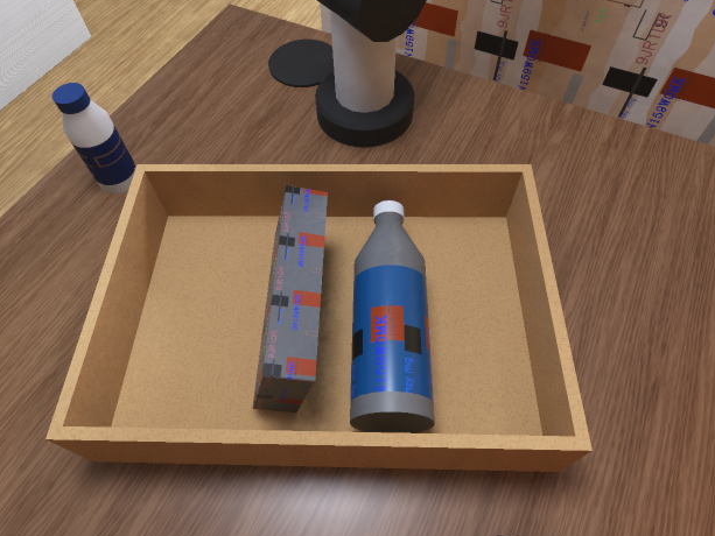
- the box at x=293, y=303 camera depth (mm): 410
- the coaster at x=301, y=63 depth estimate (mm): 692
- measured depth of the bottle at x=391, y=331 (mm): 419
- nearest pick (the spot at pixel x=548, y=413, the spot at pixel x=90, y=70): spot at pixel x=548, y=413
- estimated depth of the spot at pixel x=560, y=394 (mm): 398
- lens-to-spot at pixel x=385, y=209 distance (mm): 505
